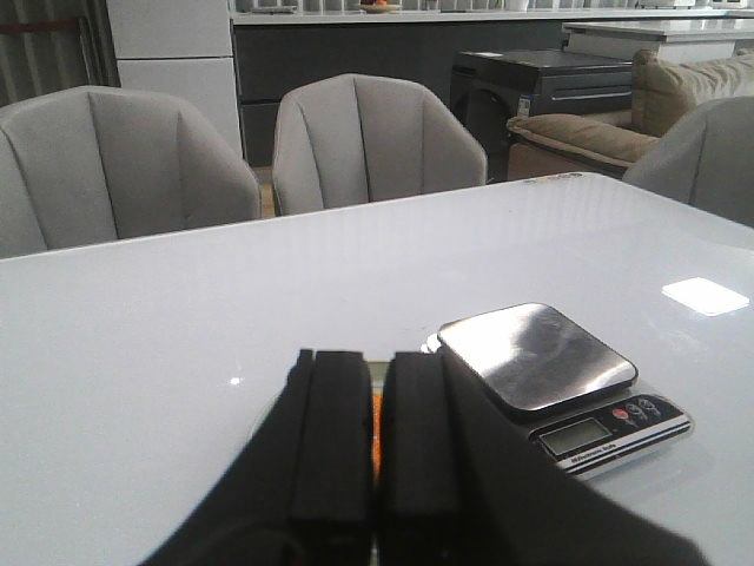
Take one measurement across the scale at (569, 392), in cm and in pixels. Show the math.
True size ≈ 19.5 cm
Edge pixels: (480, 315), (642, 455)
Size in pixels = sqrt((642 - 480)^2 + (455 - 315)^2) = 214 px
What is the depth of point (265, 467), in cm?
7.8
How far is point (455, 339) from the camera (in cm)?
54.4
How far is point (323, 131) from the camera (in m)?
1.23
